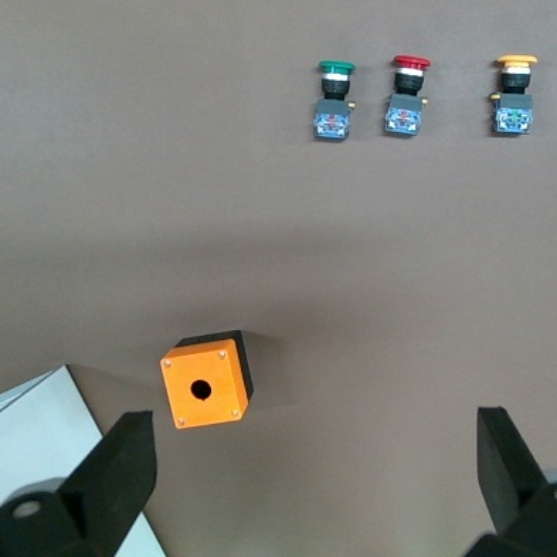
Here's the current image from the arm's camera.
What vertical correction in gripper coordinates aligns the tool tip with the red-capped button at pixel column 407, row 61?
Up: 0.172 m
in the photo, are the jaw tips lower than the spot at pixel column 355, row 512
No
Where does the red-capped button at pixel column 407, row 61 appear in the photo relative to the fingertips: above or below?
Above
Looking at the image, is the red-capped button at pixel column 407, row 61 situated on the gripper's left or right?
Right
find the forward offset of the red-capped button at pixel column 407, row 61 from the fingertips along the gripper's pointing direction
0.408 m
